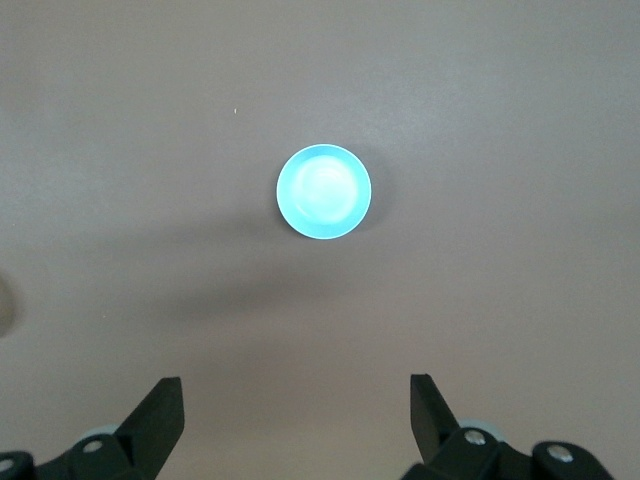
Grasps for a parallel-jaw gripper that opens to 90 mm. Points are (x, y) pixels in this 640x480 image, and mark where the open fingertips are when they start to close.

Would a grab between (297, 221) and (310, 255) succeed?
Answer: No

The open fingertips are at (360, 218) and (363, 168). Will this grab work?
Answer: No

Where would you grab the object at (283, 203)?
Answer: [[337, 199], [386, 187]]

